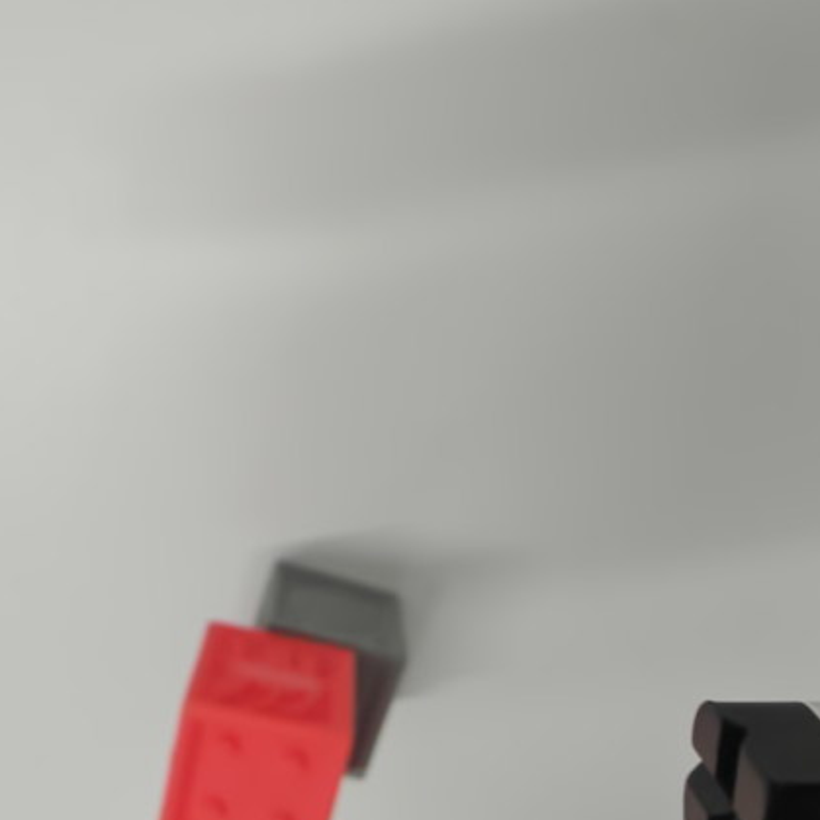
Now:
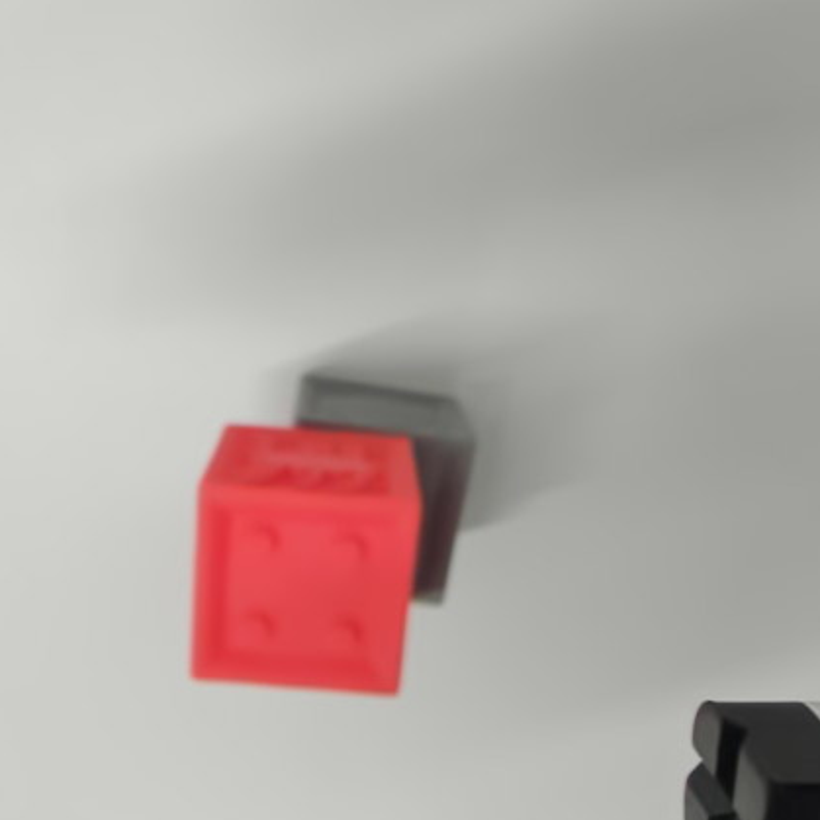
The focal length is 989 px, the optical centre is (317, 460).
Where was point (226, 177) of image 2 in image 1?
[234, 401]
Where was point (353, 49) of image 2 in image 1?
[351, 320]
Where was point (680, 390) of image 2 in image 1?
[582, 613]
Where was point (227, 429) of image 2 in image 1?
[210, 628]
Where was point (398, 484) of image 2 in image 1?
[338, 709]
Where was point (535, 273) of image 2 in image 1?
[476, 507]
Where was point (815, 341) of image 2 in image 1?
[694, 590]
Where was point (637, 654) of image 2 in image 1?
[523, 814]
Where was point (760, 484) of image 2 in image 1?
[638, 694]
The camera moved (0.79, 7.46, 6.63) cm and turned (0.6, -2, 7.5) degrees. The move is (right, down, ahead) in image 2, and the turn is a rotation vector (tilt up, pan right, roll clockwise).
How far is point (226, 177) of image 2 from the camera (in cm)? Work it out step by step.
Match in image 1: (234, 401)
Lens distortion: small
Corrected for the turn = (234, 401) rotated by (-0.6, 2, -7.5) degrees = (262, 421)
Parallax in y = 421 - 177 = 244 px
Pixels from centre = 421 - 460 = -39 px
Depth = (focal length * move down - pixels from centre * move ahead) / parallax = (989 * 7.46 - (-39) * 6.63) / 244 = (7377.94 - (-258.57)) / 244 = 7636.51 / 244 = 31.3 cm
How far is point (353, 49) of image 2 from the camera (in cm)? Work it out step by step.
Match in image 1: (351, 320)
Lens distortion: small
Corrected for the turn = (351, 320) rotated by (-0.6, 2, -7.5) degrees = (368, 325)
Parallax in y = 325 - 49 = 276 px
Pixels from centre = 325 - 460 = -135 px
Depth = (focal length * move down - pixels from centre * move ahead) / parallax = (989 * 7.46 - (-135) * 6.63) / 276 = (7377.94 - (-895.05)) / 276 = 8272.99 / 276 = 30.0 cm
